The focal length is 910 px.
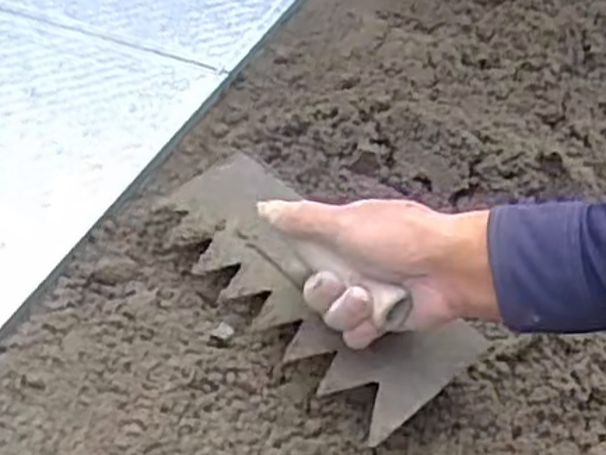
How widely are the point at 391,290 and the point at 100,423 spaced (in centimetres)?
21.5

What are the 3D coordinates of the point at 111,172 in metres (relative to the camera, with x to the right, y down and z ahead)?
(-0.163, -0.048, 0.802)

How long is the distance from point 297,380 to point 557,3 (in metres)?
0.566

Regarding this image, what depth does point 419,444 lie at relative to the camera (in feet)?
2.006

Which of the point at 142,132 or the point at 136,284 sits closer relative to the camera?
the point at 136,284

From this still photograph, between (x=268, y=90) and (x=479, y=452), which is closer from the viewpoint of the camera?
(x=479, y=452)

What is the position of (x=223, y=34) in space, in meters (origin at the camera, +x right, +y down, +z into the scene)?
(-0.083, -0.205, 0.966)

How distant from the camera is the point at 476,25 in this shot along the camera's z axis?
100.4 cm

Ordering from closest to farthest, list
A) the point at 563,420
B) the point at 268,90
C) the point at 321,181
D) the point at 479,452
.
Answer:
the point at 479,452 < the point at 563,420 < the point at 321,181 < the point at 268,90

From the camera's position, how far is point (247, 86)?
0.911 metres

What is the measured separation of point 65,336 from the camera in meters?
0.675

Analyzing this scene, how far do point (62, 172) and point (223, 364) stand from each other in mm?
244

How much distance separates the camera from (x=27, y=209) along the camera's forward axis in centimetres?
76.0

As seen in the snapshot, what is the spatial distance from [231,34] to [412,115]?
10.00 inches

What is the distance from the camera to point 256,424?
628 millimetres

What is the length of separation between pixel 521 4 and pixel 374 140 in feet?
0.999

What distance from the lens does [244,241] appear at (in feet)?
2.293

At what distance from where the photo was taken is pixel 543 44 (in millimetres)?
962

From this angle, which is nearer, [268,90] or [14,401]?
[14,401]

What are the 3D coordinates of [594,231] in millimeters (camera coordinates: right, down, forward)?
(163, 2, 500)

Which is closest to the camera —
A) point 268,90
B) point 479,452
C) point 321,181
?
point 479,452

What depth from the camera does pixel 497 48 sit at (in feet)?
3.187

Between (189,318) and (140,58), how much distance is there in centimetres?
33.4
